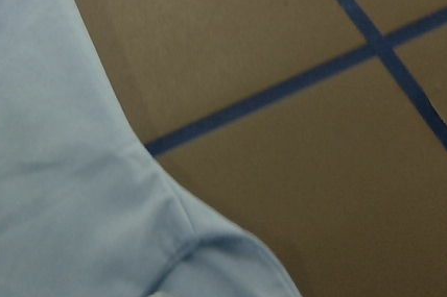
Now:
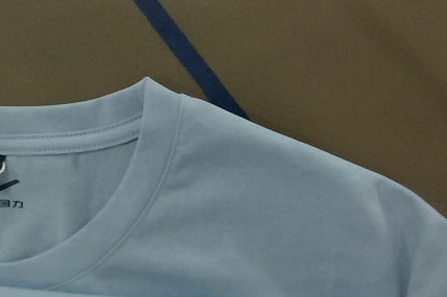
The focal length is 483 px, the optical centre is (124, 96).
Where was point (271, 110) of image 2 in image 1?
out of view
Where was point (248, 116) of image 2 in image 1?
out of view
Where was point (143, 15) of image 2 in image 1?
out of view
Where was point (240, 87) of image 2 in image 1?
out of view
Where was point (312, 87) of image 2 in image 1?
out of view
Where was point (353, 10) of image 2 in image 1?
out of view
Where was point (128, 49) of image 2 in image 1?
out of view
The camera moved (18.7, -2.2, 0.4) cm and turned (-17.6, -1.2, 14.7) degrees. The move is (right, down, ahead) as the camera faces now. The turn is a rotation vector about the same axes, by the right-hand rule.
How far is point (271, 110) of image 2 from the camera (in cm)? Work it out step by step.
In image 1: out of view, so can't triangulate
Depth ≈ 22.3 cm
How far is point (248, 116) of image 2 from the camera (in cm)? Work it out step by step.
In image 1: out of view, so can't triangulate
Depth ≈ 22.5 cm
